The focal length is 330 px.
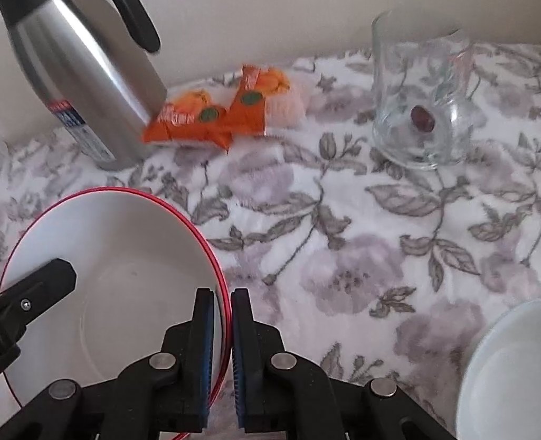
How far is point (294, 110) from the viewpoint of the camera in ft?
0.96

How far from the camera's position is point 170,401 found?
6.5 cm

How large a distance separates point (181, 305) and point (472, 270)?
8.18 inches

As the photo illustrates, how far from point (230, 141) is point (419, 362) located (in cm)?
26.2

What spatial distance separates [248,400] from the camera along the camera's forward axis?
69mm

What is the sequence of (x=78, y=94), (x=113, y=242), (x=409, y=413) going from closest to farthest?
(x=409, y=413) < (x=113, y=242) < (x=78, y=94)

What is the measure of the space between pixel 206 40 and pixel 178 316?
1.199 feet

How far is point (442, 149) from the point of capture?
0.819 ft

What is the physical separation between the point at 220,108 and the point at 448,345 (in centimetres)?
29.3

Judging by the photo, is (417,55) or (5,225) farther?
(5,225)

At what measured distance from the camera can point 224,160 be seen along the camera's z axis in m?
0.32

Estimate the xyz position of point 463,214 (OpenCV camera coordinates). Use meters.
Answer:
(0.159, -0.003, 0.232)

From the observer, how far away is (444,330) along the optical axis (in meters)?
0.20

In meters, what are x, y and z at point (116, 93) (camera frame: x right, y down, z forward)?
(-0.151, -0.129, 0.283)

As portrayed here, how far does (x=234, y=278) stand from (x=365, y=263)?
102mm

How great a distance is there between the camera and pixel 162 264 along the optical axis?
16.1cm

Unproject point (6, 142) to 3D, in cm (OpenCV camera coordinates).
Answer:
(-52.6, -15.7, 48.2)

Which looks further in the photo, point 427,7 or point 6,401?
point 427,7

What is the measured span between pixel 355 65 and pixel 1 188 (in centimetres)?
58.7

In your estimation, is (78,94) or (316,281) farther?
(78,94)

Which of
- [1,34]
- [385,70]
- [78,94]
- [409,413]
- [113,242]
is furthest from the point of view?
[1,34]

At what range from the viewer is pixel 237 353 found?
8.8cm

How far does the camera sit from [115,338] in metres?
0.16
